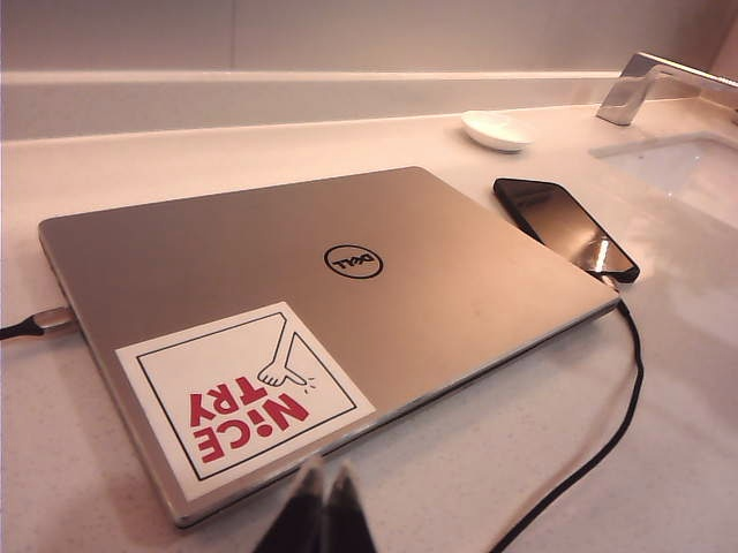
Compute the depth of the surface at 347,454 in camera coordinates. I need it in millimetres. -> 253
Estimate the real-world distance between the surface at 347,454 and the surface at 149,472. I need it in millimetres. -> 88
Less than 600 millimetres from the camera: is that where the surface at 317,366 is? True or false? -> true
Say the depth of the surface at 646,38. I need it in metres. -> 0.979
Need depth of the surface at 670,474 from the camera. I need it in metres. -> 0.282
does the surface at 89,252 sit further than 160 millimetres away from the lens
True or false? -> true
